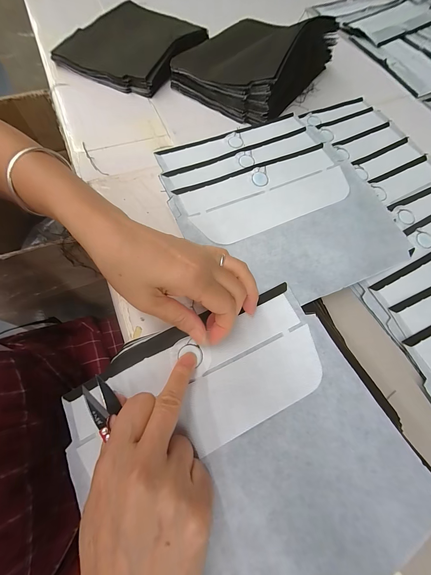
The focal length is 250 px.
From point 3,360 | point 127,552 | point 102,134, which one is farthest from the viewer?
point 102,134

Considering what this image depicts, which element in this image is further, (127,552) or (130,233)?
(130,233)

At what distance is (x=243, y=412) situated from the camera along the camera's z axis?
20.1 cm

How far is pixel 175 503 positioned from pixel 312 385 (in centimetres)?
13.6

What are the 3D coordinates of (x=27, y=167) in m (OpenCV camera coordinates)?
(-0.161, -0.103, 0.212)

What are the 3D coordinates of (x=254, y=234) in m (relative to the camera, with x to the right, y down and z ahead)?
(0.047, -0.064, 0.297)

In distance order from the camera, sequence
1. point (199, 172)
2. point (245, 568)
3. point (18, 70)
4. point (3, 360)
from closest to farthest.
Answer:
point (245, 568) < point (3, 360) < point (199, 172) < point (18, 70)

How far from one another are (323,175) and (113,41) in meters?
0.475

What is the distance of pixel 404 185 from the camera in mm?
344

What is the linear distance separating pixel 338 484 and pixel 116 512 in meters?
0.147

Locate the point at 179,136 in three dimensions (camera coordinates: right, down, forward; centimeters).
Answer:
(-5.9, -24.8, 40.5)

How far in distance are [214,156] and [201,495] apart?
368mm

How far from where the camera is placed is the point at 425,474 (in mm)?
184

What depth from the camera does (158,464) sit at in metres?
0.147

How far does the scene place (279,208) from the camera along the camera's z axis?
312 mm

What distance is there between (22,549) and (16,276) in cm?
33.3

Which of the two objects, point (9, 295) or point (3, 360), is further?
point (9, 295)

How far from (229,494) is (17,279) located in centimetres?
42.0

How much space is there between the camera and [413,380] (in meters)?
0.245

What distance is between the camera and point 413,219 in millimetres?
322

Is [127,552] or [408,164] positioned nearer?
[127,552]

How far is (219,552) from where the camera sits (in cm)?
15.8

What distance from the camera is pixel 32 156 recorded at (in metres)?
0.221
